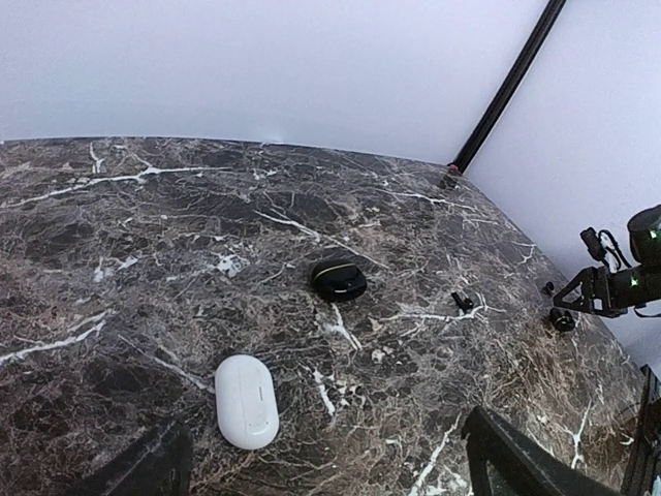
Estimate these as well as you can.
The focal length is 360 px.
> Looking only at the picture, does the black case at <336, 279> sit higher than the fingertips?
yes
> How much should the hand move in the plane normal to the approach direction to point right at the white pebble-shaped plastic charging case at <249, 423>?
left: 4.7 cm and down: 8.9 cm
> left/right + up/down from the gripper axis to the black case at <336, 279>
right: 0.9 cm and down: 7.2 cm
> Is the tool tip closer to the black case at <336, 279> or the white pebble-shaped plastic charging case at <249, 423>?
white pebble-shaped plastic charging case
